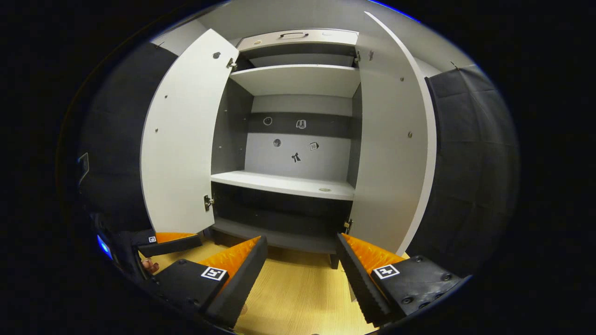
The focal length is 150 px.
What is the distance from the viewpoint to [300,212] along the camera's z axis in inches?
27.43

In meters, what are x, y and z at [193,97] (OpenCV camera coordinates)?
(-0.298, -0.237, 0.286)

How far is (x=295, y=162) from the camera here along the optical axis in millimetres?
641

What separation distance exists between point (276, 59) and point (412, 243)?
1.49 meters

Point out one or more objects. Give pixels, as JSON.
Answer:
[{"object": "open cabinet", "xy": [284, 184]}]

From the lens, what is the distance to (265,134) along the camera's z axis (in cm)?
64.6

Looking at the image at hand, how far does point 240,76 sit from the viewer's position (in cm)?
42.7

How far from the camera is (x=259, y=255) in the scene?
112 mm

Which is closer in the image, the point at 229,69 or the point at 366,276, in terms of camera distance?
the point at 366,276

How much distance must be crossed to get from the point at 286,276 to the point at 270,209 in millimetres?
391

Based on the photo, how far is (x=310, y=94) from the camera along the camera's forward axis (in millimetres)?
592

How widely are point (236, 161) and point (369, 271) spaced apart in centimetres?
64.2

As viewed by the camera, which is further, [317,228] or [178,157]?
[317,228]

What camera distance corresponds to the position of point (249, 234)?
47.7cm

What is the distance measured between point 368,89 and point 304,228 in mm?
592

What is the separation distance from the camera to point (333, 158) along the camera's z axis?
2.016 feet

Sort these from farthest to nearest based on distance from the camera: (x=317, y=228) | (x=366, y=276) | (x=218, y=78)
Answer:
1. (x=317, y=228)
2. (x=218, y=78)
3. (x=366, y=276)

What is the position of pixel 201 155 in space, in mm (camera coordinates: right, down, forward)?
(-304, -55, 389)
